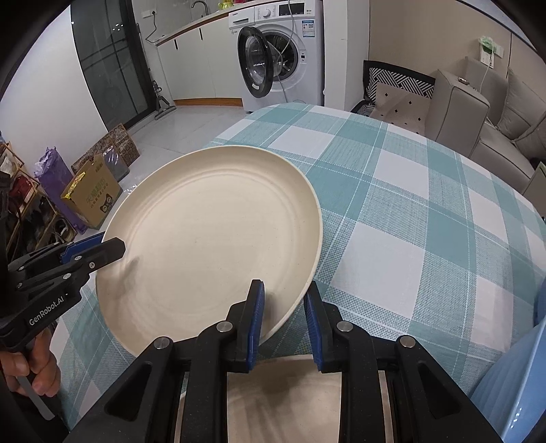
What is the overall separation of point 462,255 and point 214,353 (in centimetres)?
23.7

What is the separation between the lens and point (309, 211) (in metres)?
0.143

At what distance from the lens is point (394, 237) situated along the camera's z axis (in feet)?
0.597

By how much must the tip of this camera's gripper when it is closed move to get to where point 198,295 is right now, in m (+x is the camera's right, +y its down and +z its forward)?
(-0.062, 0.007, 0.009)

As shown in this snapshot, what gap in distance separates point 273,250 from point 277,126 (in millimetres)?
257

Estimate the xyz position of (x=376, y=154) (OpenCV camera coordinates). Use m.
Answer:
(0.132, -0.115, 0.258)

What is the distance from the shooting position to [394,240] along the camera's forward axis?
180mm

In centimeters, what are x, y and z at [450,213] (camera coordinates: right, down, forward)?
(20.2, -2.8, 19.2)

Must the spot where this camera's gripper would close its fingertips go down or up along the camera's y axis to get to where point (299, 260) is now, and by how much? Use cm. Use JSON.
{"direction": "up", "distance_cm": 2.1}

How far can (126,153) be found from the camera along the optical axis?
3.696 feet

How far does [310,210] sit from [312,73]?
119.5cm

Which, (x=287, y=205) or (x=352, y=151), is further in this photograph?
(x=352, y=151)

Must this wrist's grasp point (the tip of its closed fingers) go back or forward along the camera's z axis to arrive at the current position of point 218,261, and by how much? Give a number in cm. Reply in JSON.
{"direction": "forward", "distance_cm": 2.1}

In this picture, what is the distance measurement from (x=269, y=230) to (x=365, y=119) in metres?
0.311

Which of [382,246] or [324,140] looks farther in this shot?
[324,140]

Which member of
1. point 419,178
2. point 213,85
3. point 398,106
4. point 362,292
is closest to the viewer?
point 362,292

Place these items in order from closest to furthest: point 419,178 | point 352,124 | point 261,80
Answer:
point 419,178
point 352,124
point 261,80

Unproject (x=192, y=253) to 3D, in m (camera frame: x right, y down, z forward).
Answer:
(-0.072, 0.014, 0.156)

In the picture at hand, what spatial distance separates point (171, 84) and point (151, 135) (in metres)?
0.753

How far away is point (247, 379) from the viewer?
4.11 inches

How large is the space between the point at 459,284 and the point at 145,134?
2.287 meters

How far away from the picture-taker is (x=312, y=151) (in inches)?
10.48

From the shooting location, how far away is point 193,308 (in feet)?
0.439

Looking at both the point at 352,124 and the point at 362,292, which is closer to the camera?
the point at 362,292

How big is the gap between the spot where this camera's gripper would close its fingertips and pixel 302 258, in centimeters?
2.5

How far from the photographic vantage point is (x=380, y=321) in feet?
0.462

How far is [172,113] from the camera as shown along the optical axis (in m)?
1.734
